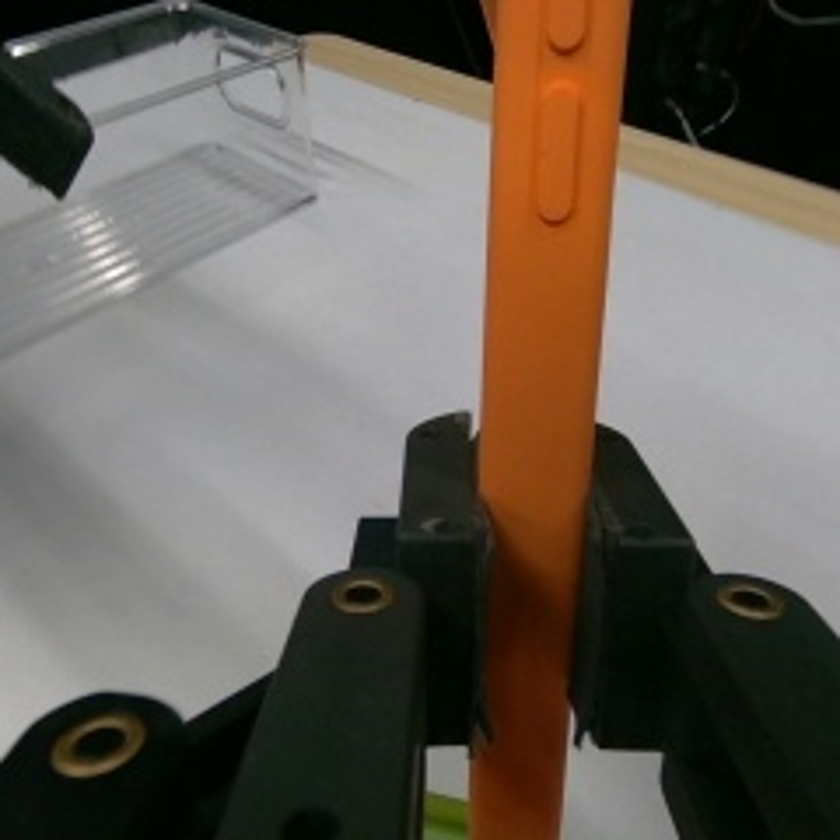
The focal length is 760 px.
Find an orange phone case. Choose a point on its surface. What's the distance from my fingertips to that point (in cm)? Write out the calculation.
Where the fingertips would meet: pixel (496, 464), depth ≈ 11.2 cm
Orange phone case: pixel (551, 316), depth ≈ 7.3 cm
Forward = object depth - fingertip depth = 7.3 - 11.2 = -3.9 cm
Right of the fingertips ≈ 0.2 cm
Down from the fingertips ≈ -1.6 cm
Straight-line distance = sqrt(forward^2 + right^2 + down^2) = sqrt((-3.9)^2 + 0.2^2 + (-1.6)^2) = 4.2 cm
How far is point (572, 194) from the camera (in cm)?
6.9
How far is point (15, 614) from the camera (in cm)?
21.2
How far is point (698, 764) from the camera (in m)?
0.07
